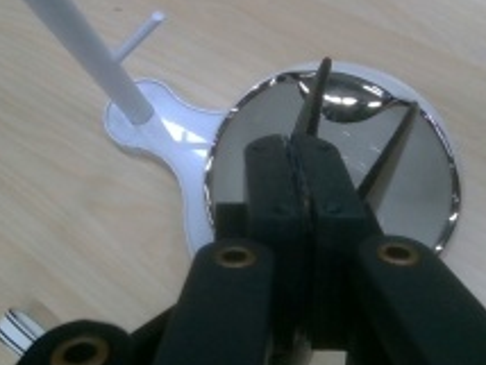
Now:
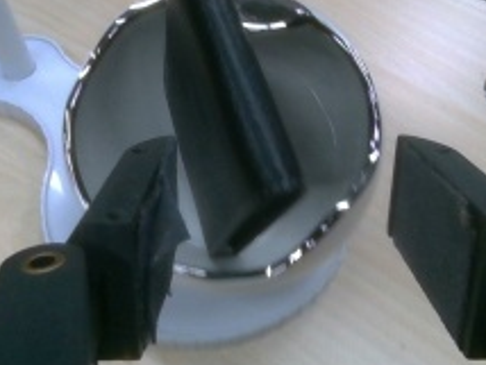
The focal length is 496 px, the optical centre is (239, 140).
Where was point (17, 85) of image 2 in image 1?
[142, 128]
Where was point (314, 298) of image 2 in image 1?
hidden
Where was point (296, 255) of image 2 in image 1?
hidden
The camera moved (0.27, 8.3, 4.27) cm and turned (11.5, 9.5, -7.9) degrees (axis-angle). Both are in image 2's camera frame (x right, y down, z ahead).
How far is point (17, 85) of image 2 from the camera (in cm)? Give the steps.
Match in image 1: (142, 128)
Lens distortion: small
Without the rotation = (142, 128) rotated by (-11.5, -9.5, 7.9) degrees = (47, 210)
Disparity in y = 210 - 85 = 125 px
Pixels from centre = 210 - 140 = 70 px
Depth = (focal length * move down - pixels from centre * move ahead) / disparity = (496 * 8.3 - 70 * 4.27) / 125 = (4116.8 - 298.9) / 125 = 3817.9 / 125 = 30.5 cm
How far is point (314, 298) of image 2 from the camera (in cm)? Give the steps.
Match in image 1: hidden, so can't triangulate
Estimated depth ≈ 23.8 cm
